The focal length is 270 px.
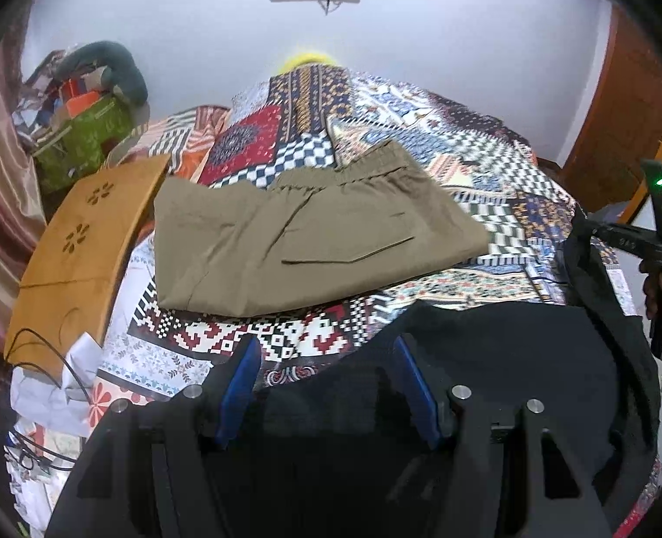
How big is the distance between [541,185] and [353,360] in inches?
19.77

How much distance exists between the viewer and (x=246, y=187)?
1.068 feet

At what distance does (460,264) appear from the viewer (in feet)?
0.768

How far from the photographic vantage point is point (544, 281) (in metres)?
0.225

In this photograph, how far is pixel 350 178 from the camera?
29.4cm

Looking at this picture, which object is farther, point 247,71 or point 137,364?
point 247,71

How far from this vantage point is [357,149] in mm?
342

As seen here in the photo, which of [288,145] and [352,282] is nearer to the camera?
[352,282]

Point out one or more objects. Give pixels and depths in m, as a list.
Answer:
- patchwork bed (297, 338): 0.216 m
- black pants (501, 361): 0.143 m

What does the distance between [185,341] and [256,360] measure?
141 millimetres

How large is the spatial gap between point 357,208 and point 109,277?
36.9 cm

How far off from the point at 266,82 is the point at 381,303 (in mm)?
603

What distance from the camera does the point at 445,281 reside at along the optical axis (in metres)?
0.214

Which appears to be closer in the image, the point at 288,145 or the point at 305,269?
the point at 305,269

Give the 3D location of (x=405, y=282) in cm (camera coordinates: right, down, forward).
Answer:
(6.2, 1.1, 21.9)

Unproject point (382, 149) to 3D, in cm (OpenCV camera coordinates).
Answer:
(6.2, -14.3, 29.5)

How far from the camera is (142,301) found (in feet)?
0.658

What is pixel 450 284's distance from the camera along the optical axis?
0.213 m
